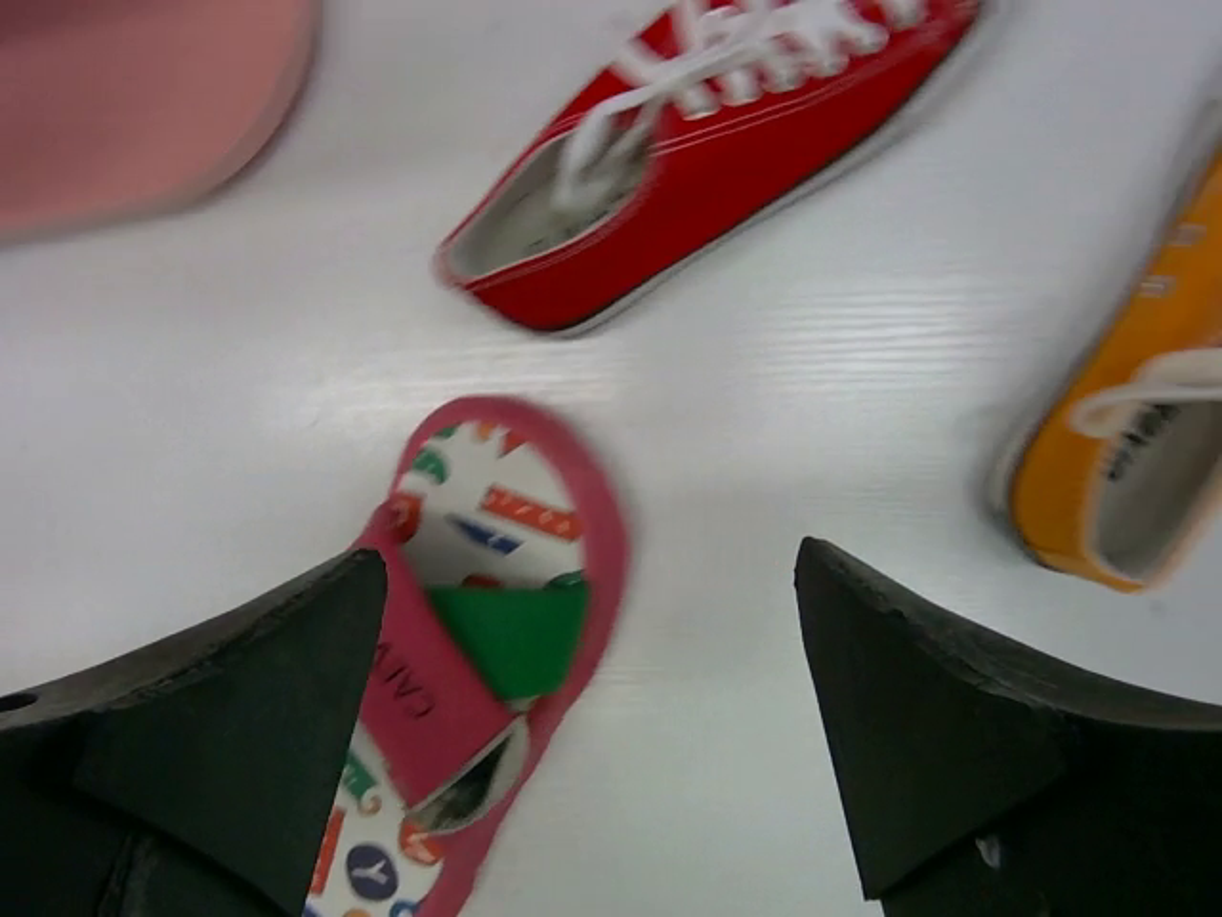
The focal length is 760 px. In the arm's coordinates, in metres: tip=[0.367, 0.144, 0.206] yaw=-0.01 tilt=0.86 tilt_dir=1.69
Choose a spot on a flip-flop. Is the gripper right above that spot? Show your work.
Flip-flop: at (499, 535)
Where the gripper would land: (668, 498)
Offset right in the picture ≈ -0.066 m
Offset up in the picture ≈ -0.013 m
Picture right, in the arm's axes = (cos(yaw), sin(yaw)) = (cos(-0.01), sin(-0.01)) = (1.000, -0.010)
Picture up, in the arm's axes = (-sin(yaw), cos(yaw)) = (0.010, 1.000)
Move = offset right · picture right + offset up · picture up = -0.066 · (1.000, -0.010) + (-0.013) · (0.010, 1.000) = (-0.066, -0.012) m
Target = tip + move = (0.367, 0.144) + (-0.066, -0.012) = (0.301, 0.132) m
Length of the move = √((-0.066)² + (-0.012)²) = 0.067 m
Lined up (within 0.02 m)? 0.067 ≥ 0.02, so no
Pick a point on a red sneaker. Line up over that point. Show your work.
Red sneaker: at (736, 106)
Where the gripper would land: (668, 498)
Offset right in the picture ≈ 0.031 m
Offset up in the picture ≈ 0.136 m
Picture right, in the arm's axes = (cos(yaw), sin(yaw)) = (cos(-0.01), sin(-0.01)) = (1.000, -0.010)
Picture up, in the arm's axes = (-sin(yaw), cos(yaw)) = (0.010, 1.000)
Move = offset right · picture right + offset up · picture up = 0.031 · (1.000, -0.010) + 0.136 · (0.010, 1.000) = (0.032, 0.136) m
Target = tip + move = (0.367, 0.144) + (0.032, 0.136) = (0.399, 0.280) m
Length of the move = √(0.032² + 0.136²) = 0.140 m
Lined up to begin with (within 0.02 m)? 0.140 ≥ 0.02, so no
